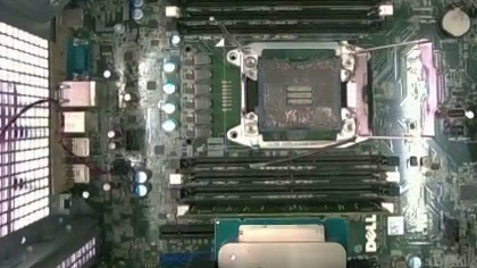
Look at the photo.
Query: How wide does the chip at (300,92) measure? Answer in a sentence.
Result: From the image, the width of the chip at (300,92) is estimated at 58 mm.
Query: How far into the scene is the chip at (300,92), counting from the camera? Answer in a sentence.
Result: The depth of the chip at (300,92) is 322 mm.
